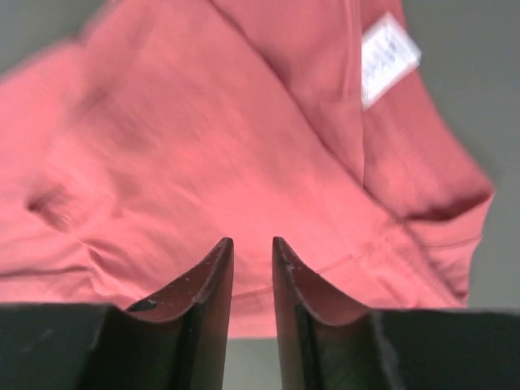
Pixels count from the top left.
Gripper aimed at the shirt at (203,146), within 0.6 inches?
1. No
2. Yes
1
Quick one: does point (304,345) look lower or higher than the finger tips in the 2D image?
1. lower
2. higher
1
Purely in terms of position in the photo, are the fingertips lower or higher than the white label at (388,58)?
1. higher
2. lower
2
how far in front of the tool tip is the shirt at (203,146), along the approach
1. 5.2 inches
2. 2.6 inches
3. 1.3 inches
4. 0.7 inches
2
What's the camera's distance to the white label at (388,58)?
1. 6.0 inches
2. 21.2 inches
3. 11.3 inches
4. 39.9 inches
1
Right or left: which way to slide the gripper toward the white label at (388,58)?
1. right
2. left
1
